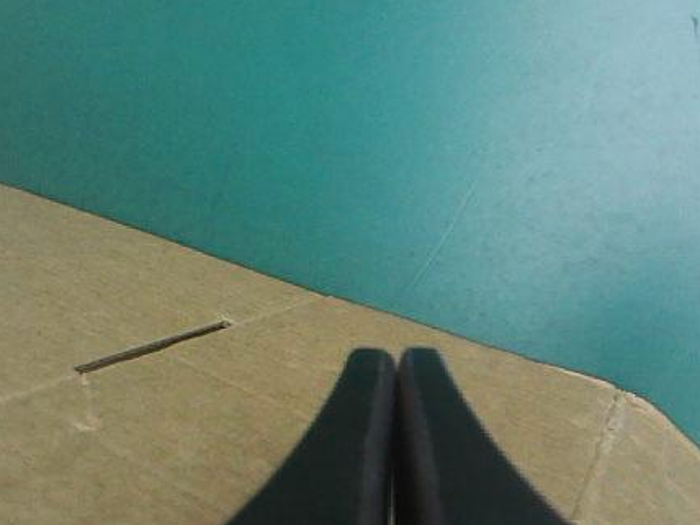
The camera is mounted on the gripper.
If I'm looking through this camera, how far away is the surface at (283, 475)? [centimetres]
Answer: 8.6
Distance of the surface at (535, 244) from the lens? [centimetres]
Answer: 25.4
How far would I have to move to get from the surface at (282, 40) to the surface at (514, 49) in a straight line? [centimetres]
Answer: 8.4
